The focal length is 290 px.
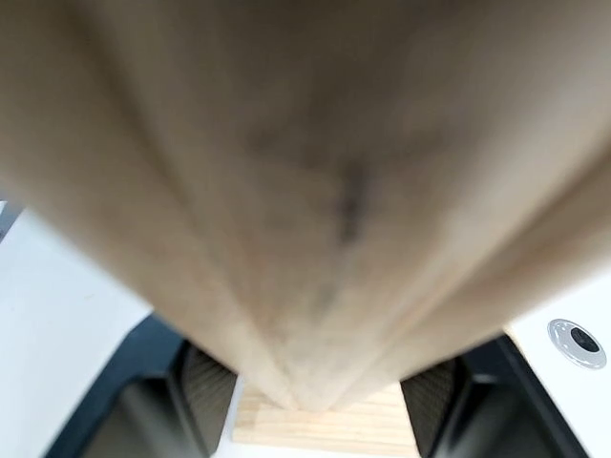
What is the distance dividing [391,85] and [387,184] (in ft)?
0.05

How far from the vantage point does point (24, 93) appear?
0.161 feet

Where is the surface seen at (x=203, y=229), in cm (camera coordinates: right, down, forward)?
(-1.9, -0.2, 5.2)

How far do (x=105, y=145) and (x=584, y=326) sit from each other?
37.6 cm

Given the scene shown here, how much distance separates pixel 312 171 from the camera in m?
0.05

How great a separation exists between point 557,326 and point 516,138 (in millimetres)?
302

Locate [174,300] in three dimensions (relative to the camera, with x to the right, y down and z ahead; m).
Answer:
(-0.026, 0.011, 0.055)

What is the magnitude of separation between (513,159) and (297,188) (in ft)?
0.12

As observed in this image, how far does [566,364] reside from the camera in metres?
0.24

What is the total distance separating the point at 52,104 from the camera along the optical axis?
0.05 m

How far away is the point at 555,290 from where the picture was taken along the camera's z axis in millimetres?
63

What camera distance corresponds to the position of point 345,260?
53 millimetres

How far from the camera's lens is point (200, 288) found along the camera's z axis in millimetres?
56

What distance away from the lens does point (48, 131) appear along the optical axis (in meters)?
0.05

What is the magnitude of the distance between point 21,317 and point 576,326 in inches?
18.47

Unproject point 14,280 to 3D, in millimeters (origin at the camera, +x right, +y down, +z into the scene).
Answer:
(-249, 32, 242)

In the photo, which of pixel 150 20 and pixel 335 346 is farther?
pixel 335 346

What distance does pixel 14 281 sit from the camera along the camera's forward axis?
0.789 ft

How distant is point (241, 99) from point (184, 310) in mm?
39
